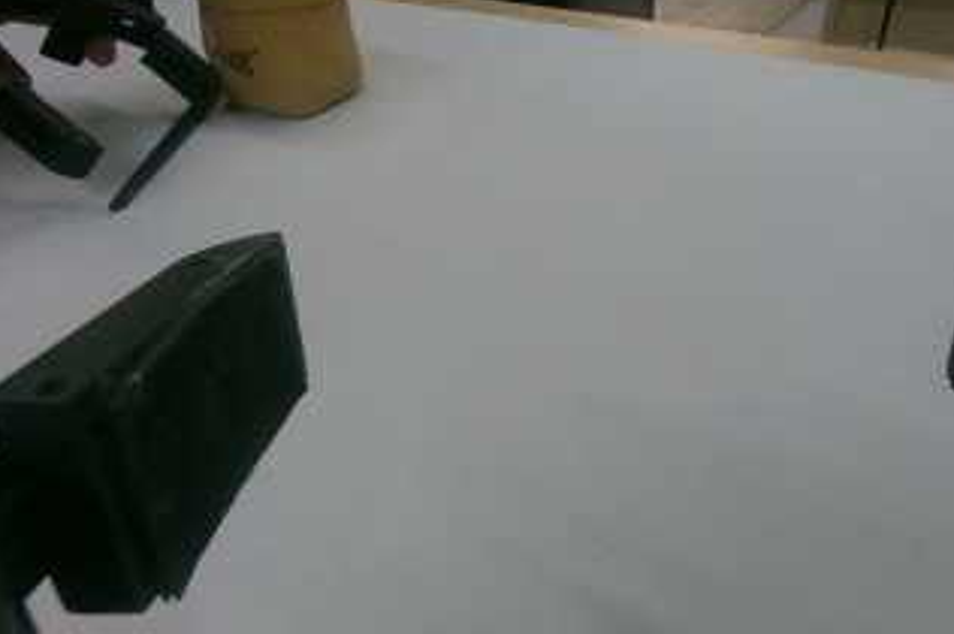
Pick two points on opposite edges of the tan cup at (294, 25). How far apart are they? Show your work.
True size ≈ 7.7 cm
Endpoints: (207, 45), (349, 13)
Size in pixels = √((349 − 207)² + (45 − 13)²) = 146 px
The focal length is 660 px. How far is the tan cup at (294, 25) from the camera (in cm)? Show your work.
Distance from the camera = focal length × true size / size in pixels = 660 × 7.7 / 146 = 34.8 cm
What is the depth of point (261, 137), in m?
0.349
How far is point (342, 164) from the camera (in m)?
0.321
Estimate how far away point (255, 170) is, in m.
0.318
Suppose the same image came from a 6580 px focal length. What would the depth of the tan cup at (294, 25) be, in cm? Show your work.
Distance from the camera = focal length × true size / size in pixels = 6580 × 7.7 / 146 = 347.0 cm
